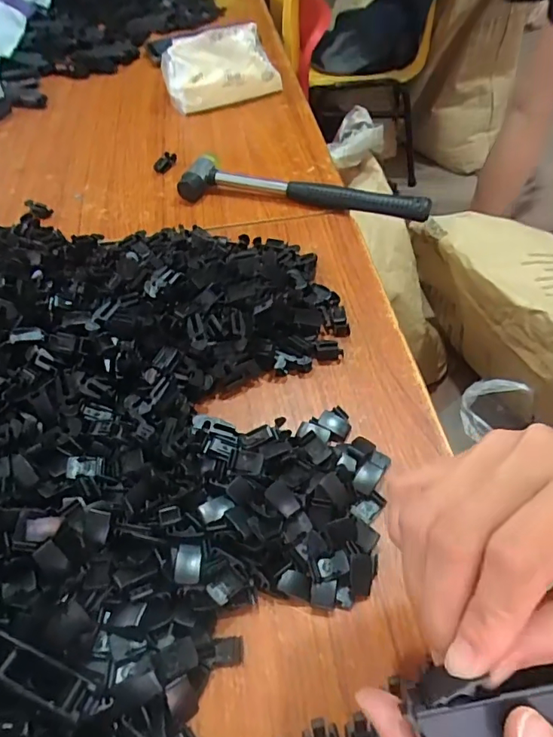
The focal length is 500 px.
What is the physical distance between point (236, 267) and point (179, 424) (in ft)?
0.437

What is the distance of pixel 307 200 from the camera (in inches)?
18.78

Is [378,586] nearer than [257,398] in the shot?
Yes

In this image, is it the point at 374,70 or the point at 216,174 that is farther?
the point at 374,70

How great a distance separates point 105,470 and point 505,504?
0.696 feet

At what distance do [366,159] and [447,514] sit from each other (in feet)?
2.788

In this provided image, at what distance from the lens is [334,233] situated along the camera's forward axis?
446mm

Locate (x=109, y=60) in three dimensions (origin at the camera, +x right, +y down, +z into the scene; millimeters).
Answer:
(-245, -452, 734)

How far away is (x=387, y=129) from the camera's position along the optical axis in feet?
5.210

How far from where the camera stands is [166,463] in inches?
11.43

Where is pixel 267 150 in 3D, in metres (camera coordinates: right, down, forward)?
(-0.010, -0.241, 0.554)

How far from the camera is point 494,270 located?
2.749ft

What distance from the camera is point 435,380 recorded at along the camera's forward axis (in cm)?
109.0

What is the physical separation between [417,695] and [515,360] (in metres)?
0.726

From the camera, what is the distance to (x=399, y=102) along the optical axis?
151.9cm

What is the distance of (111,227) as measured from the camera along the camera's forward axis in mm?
486

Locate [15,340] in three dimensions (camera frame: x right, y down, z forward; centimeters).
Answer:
(-17.3, -1.9, 33.2)

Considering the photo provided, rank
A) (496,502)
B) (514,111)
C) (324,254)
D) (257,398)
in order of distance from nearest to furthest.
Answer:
(496,502) < (257,398) < (324,254) < (514,111)

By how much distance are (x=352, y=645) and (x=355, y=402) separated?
14.5 centimetres

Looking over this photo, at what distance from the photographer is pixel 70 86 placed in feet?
2.339

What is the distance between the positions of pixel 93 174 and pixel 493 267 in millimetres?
642

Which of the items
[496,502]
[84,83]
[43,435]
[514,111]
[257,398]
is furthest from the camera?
[514,111]
